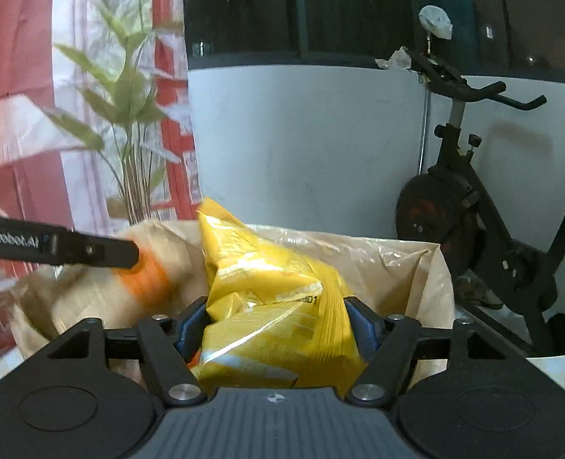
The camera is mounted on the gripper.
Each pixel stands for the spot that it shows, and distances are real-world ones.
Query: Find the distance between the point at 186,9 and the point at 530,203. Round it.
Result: 160 centimeters
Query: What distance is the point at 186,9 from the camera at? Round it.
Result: 103 centimeters
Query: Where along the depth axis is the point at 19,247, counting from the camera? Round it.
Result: 10 centimeters
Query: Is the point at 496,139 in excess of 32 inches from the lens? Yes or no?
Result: Yes
